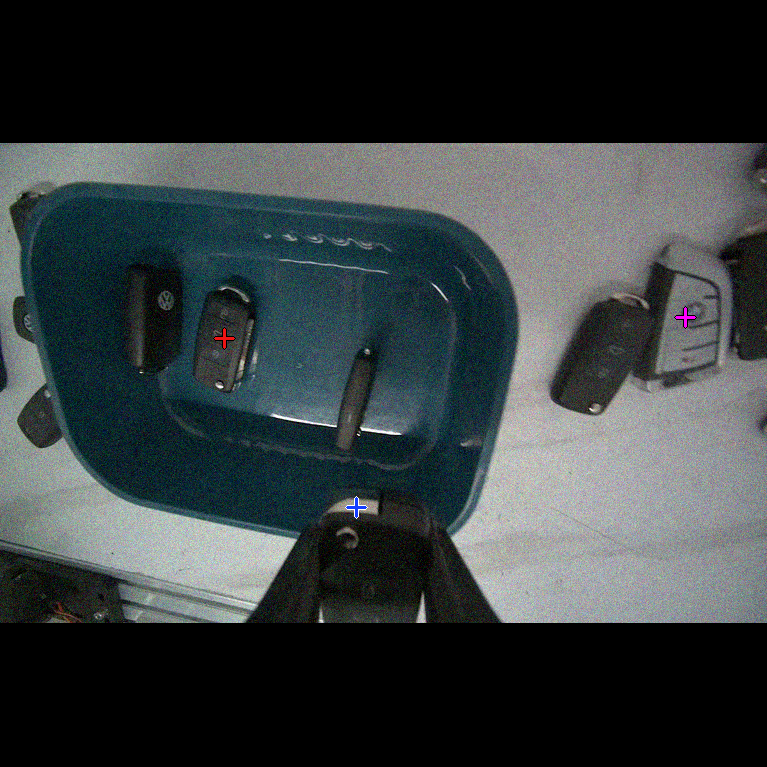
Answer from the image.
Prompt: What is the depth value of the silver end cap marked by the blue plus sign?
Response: It's roughly 3 inches from the lens.

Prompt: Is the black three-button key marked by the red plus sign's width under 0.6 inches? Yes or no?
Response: No

